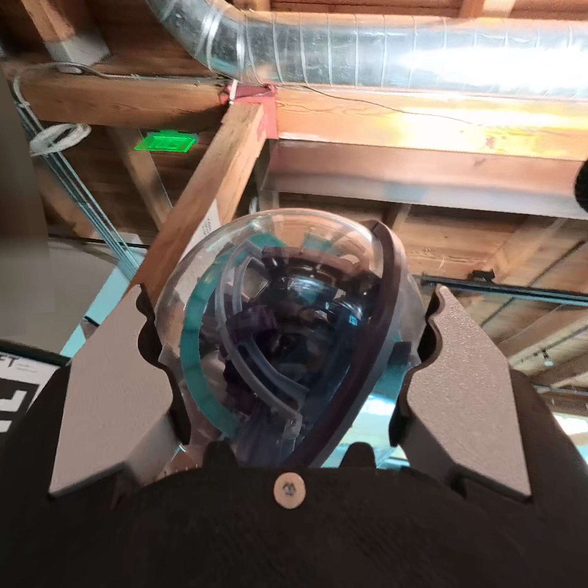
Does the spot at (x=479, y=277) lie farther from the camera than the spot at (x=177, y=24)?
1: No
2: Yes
2
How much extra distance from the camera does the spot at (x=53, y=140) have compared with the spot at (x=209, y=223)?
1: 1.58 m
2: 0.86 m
2
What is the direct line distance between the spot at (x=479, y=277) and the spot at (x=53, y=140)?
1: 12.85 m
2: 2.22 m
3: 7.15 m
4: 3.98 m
4
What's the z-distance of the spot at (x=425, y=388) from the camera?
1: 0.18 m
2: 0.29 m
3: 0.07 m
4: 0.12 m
3
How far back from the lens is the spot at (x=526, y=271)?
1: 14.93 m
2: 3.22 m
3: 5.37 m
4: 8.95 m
2
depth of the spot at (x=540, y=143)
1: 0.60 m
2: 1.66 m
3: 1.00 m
2
